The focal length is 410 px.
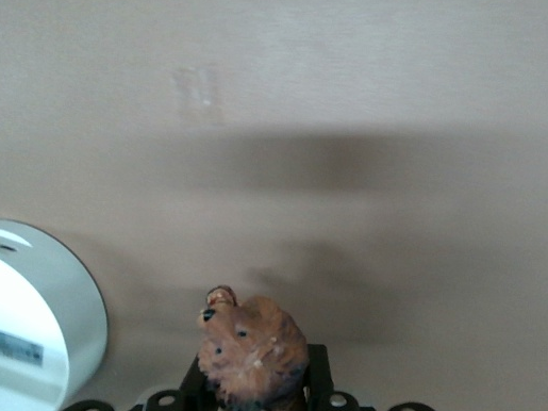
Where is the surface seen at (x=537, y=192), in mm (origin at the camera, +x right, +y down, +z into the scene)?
(123, -6, 186)

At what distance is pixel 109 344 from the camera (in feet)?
0.80

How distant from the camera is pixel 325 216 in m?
0.20

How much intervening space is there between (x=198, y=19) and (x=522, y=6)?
5.56 inches

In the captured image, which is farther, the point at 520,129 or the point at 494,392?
the point at 494,392

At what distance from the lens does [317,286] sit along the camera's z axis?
0.21 meters

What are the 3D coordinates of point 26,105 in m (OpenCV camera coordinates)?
(-0.127, -0.051, 0.215)

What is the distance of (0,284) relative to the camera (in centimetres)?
20.5

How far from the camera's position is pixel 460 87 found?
0.594ft

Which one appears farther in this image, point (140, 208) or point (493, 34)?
point (140, 208)

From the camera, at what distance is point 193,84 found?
199mm

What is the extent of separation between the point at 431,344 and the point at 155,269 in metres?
0.15

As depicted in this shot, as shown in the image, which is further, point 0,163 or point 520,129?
point 0,163

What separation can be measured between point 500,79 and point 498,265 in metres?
0.09

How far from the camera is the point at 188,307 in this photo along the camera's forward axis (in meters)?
0.23

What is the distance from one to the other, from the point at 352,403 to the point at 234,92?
0.14m

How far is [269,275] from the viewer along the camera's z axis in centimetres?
21.7
